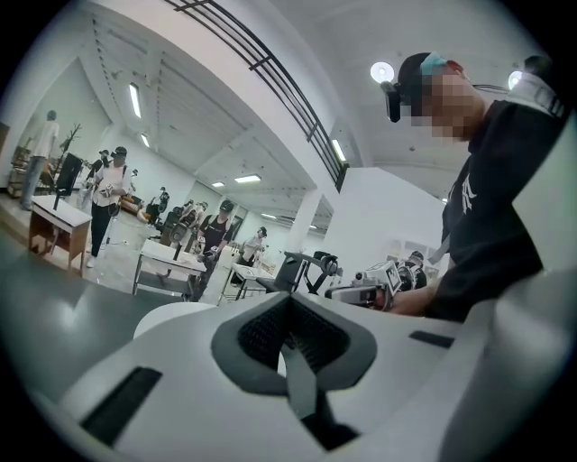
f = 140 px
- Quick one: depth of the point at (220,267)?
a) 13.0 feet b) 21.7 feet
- a
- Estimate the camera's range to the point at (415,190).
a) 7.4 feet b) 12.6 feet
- a
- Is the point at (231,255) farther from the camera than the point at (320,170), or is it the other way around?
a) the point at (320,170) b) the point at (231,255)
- b
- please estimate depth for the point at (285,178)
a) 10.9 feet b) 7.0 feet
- a
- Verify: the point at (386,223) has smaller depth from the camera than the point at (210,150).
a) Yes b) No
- a
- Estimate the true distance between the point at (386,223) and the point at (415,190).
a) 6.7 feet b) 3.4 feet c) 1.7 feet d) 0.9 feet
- b
